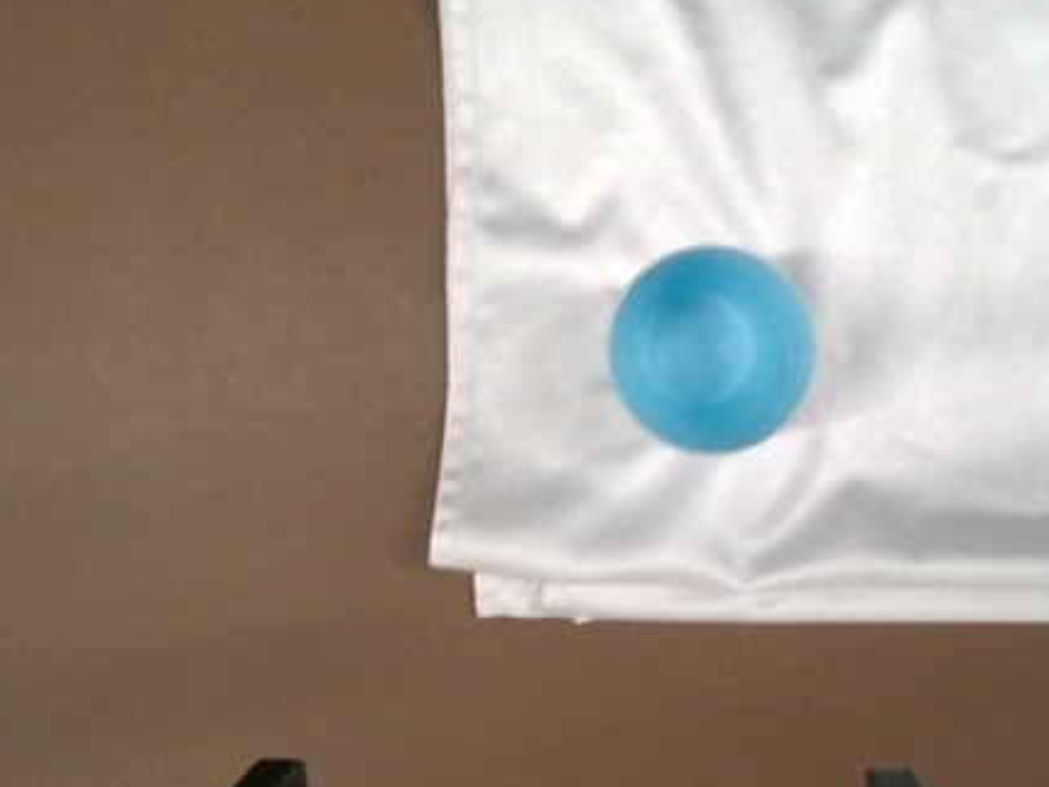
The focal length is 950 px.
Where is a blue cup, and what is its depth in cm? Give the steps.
Position in the image: (714, 337)
Edge pixels: (640, 276), (784, 420)
Span in the image = √((784 − 640)² + (420 − 276)²) = 204 px
Actual span ≈ 7.3 cm
Depth = focal length × actual span / span in the image = 950 × 7.3 / 204 = 34.0 cm
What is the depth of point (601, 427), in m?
0.423
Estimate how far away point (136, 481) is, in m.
0.430
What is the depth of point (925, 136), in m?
0.413
